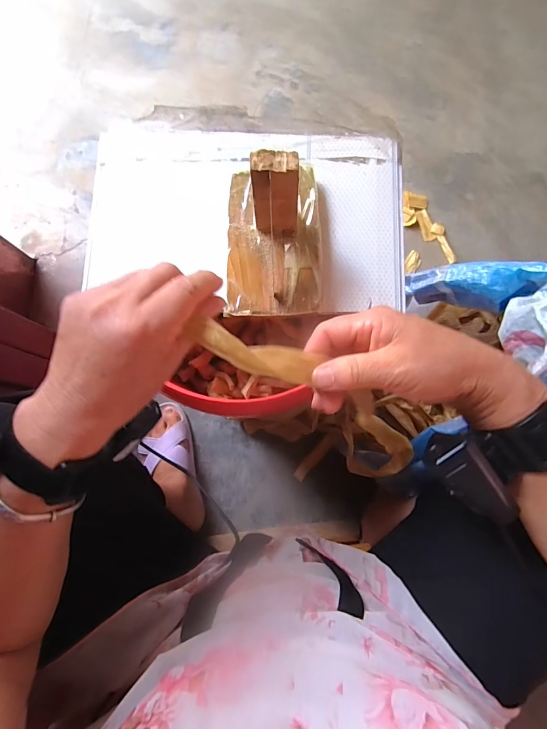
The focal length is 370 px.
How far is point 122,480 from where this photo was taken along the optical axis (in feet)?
1.529

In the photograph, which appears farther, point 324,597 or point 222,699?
point 324,597

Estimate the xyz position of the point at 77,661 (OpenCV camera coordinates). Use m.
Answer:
(-0.164, 0.248, 0.307)

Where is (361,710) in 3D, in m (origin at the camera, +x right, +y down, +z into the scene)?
(0.052, 0.204, 0.216)

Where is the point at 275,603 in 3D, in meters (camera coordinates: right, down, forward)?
(0.001, 0.209, 0.322)

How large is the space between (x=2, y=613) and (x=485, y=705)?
38.8 cm

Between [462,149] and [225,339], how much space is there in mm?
875

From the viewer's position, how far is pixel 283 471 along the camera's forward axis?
2.246ft

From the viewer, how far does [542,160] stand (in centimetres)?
80.8

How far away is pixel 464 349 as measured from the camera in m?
0.231

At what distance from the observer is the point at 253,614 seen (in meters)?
0.313

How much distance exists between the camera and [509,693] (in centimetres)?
32.6

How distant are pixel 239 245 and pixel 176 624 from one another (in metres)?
0.353

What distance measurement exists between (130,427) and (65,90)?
0.957 metres

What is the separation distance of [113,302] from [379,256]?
10.32 inches

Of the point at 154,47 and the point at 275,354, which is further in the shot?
the point at 154,47

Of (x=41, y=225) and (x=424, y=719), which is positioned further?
(x=41, y=225)

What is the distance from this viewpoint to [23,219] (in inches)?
31.27

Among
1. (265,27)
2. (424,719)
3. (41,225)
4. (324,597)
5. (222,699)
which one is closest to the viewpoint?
(424,719)

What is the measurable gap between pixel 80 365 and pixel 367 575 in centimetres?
35.8

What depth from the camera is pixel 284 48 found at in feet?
2.817

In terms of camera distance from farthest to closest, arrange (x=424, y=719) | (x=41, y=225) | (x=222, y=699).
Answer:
(x=41, y=225) → (x=222, y=699) → (x=424, y=719)

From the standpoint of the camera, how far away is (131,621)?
0.319 metres
